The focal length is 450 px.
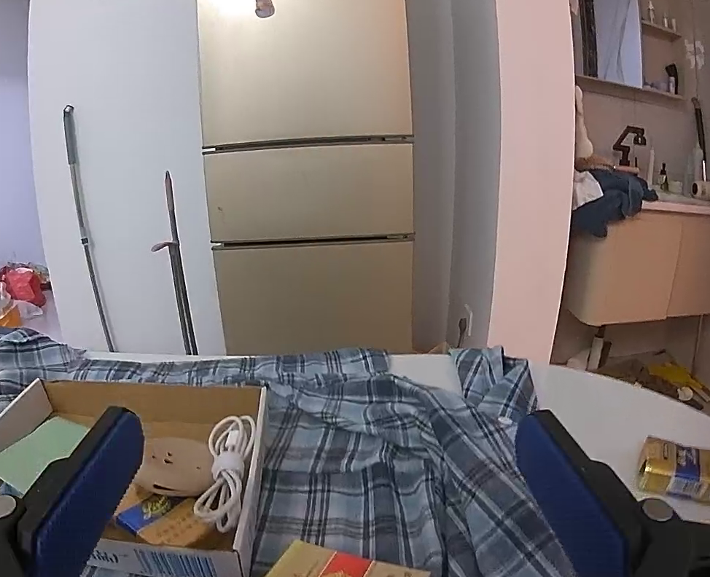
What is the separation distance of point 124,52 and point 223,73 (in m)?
0.760

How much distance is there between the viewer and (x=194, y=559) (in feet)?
0.697

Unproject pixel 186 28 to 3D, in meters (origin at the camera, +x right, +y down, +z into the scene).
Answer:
(-0.597, -0.947, 1.348)

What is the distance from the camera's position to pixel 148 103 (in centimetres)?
143.4

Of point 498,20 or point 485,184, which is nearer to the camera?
point 498,20

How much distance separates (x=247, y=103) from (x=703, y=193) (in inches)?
66.95

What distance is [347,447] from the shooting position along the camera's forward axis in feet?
1.206

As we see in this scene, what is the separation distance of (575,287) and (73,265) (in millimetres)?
1937

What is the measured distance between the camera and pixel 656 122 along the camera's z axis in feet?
4.932

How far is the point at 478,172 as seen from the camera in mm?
1340

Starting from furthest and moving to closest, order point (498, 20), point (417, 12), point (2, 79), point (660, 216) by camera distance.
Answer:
point (2, 79) → point (417, 12) → point (660, 216) → point (498, 20)

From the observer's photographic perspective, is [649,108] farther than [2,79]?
No

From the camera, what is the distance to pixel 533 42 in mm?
1036

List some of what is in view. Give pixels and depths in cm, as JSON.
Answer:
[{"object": "shirt", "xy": [386, 467], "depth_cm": 32.9}]

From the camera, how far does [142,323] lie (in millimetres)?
1734

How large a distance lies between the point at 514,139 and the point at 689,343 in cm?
144.3

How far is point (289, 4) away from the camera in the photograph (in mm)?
920

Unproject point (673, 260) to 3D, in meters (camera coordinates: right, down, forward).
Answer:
(1.097, -0.091, 1.256)
